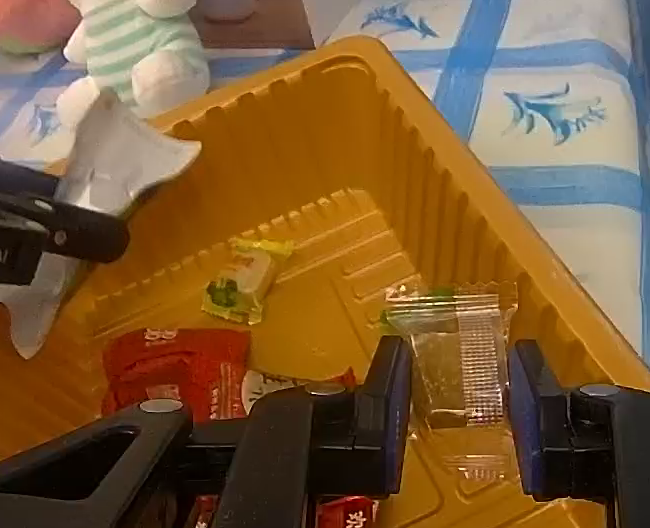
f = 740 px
i need the depth for the surface at (273, 358)
(A) 109 mm
(B) 186 mm
(C) 64 mm
(D) 317 mm
(D)
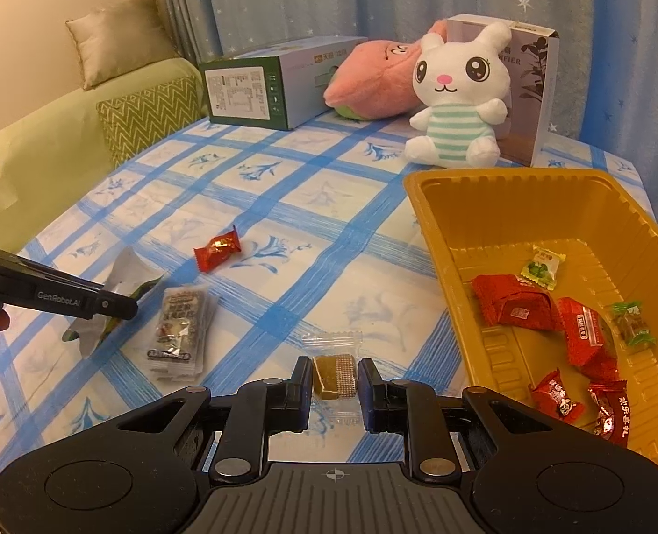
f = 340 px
i need the depth for the surface at (486, 200)
(A) 498 mm
(B) 267 mm
(B)
